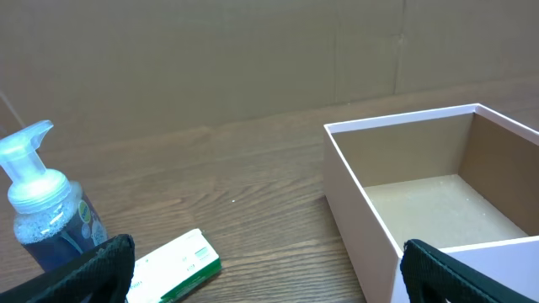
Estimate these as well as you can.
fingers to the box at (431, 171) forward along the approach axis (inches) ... 9.9
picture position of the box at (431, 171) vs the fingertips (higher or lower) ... higher
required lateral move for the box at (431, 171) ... right
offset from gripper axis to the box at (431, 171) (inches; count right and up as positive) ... (8.7, -4.5)
